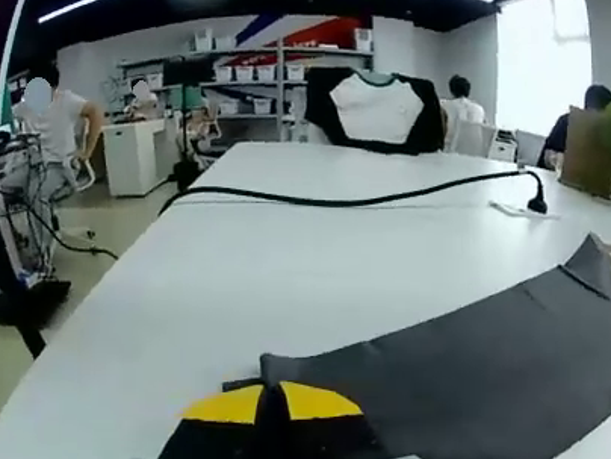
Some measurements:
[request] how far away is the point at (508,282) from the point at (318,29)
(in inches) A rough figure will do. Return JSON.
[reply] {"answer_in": 212}
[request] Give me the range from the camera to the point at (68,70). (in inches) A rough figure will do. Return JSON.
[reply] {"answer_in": 168}
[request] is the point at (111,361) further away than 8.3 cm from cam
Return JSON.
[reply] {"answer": true}
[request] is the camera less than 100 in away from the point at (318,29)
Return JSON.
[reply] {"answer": false}
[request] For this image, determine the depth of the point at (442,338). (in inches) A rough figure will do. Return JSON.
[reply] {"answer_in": 6}
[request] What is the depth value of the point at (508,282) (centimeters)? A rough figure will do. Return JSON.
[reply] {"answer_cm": 22}
